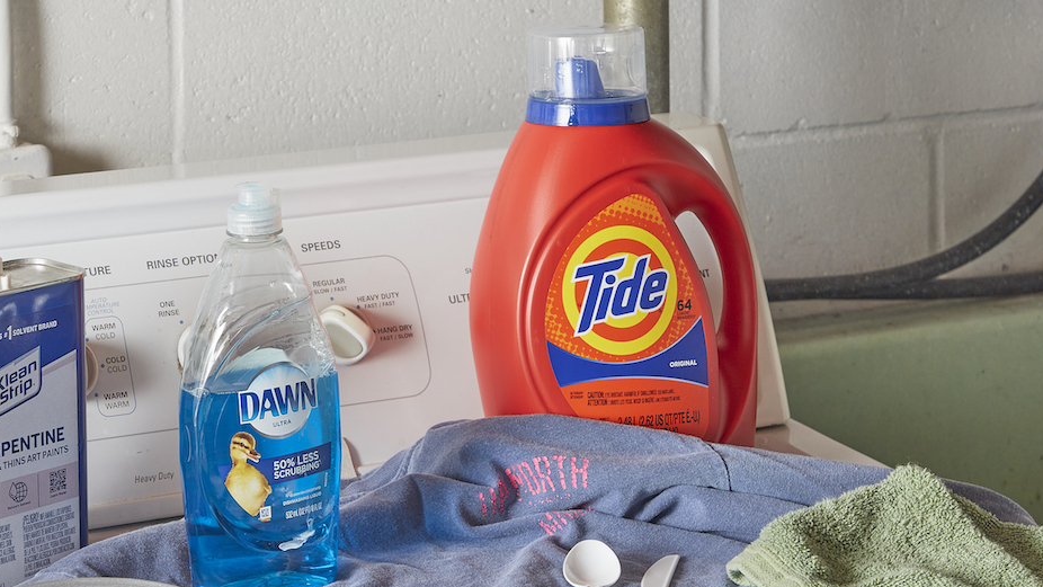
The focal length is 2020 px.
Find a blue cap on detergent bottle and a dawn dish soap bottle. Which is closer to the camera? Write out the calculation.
Blue cap on detergent bottle: at (586, 76), depth ≈ 126.7 cm
Dawn dish soap bottle: at (258, 419), depth ≈ 114.4 cm
Depths: 114.4 < 126.7
Answer: dawn dish soap bottle
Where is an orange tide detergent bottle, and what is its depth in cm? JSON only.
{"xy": [611, 257], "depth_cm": 126.7}
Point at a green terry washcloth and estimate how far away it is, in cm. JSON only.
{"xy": [916, 575], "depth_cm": 112.4}
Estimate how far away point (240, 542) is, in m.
1.166
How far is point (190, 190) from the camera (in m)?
1.329
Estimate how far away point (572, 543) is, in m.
1.222
